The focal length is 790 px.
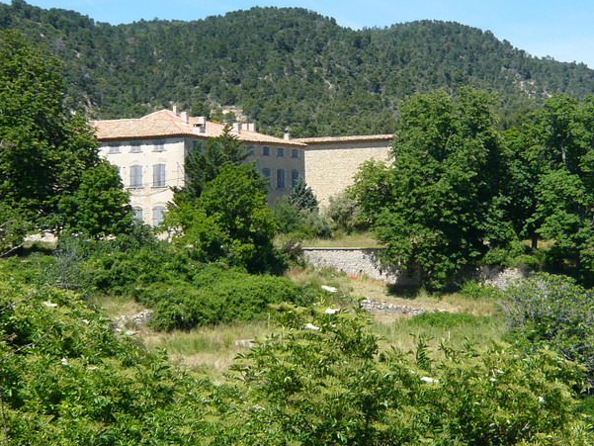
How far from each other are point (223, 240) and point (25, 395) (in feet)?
69.1

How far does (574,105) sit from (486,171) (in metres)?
5.11

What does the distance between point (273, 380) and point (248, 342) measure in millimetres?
13471

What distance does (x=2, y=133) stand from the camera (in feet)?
111

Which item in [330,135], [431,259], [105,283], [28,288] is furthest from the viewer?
[330,135]

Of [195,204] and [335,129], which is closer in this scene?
[195,204]

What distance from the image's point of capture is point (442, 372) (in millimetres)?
11218

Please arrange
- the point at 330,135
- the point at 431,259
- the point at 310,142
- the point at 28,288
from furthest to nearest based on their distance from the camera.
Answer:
the point at 330,135 → the point at 310,142 → the point at 431,259 → the point at 28,288

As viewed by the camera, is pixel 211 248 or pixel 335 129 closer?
pixel 211 248

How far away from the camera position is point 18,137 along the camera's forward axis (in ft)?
112

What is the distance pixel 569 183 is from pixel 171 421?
87.0 ft

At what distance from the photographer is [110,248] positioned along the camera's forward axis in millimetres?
29911

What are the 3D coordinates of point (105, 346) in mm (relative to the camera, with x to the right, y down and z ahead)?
(-3200, 2069, 14255)

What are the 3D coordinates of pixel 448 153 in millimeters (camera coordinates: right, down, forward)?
(6955, -3170, 35851)

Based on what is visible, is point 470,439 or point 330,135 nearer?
point 470,439

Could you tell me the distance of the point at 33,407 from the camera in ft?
36.4

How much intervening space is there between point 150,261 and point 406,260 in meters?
12.4

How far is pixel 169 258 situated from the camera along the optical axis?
96.7 feet

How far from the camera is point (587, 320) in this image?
75.2 feet

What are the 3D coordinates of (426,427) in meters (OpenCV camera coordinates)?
(1.66, 2.59, 10.16)

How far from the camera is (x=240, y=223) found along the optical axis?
32.7 metres

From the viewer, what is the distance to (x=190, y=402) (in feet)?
39.6

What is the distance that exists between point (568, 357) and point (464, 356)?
11.3 meters
